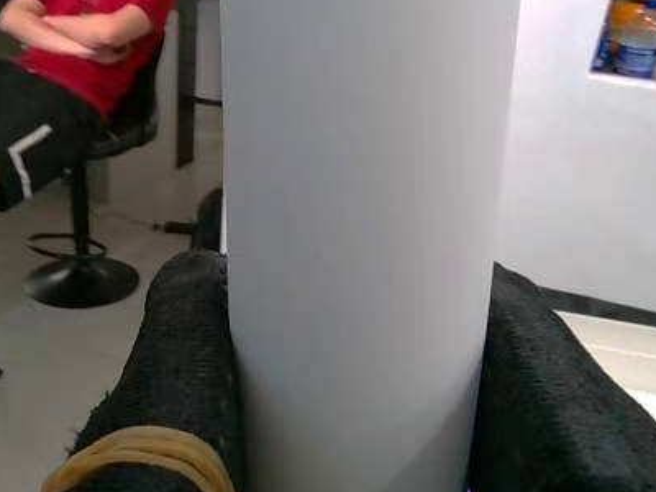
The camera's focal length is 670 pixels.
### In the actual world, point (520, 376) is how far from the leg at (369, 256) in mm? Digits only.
22

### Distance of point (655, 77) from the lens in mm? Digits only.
1143

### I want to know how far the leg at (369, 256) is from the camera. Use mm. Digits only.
63

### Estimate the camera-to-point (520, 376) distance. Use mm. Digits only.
71

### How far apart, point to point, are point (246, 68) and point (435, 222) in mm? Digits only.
24

